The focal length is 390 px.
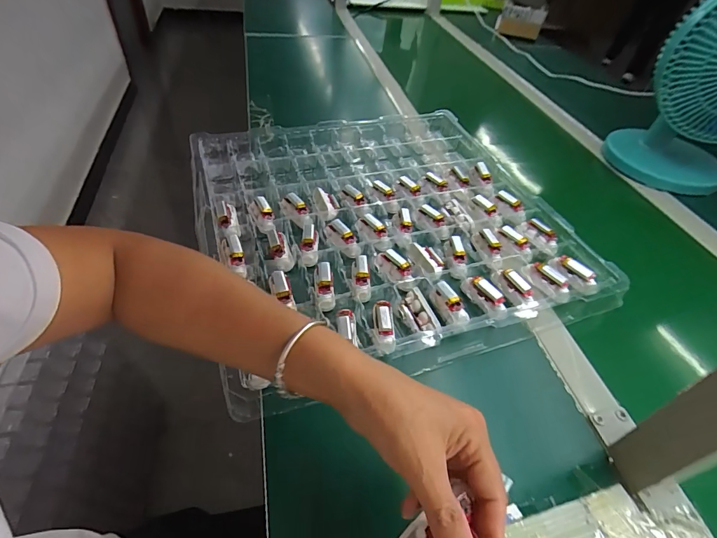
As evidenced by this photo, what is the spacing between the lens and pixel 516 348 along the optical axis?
16.61 inches

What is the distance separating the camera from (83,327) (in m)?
0.284

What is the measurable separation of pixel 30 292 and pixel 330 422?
0.799ft

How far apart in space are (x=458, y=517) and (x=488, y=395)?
0.178 meters

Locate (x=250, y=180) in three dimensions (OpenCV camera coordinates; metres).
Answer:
(-0.166, -0.135, 0.596)

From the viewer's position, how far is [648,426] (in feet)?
1.010

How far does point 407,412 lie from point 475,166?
0.486 metres

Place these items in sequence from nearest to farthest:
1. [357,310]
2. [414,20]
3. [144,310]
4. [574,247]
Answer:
1. [144,310]
2. [357,310]
3. [574,247]
4. [414,20]

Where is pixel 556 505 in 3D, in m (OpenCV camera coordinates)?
(0.161, 0.193, 0.317)

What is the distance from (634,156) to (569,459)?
24.71 inches

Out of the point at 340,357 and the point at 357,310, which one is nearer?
the point at 340,357

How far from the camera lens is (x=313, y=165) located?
2.085ft

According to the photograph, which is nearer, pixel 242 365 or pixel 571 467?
pixel 242 365

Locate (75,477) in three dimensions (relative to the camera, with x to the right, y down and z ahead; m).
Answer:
(-0.523, 0.385, 0.720)

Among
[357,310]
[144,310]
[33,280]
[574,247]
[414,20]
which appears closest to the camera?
[33,280]

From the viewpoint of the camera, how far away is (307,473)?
0.337 meters

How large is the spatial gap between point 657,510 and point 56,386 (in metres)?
0.891

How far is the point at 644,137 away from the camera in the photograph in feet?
2.492

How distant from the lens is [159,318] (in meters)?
0.279

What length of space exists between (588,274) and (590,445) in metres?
0.202

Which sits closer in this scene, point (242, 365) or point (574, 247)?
point (242, 365)

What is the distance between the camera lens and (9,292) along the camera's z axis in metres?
0.220

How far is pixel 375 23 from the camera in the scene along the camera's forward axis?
4.999ft
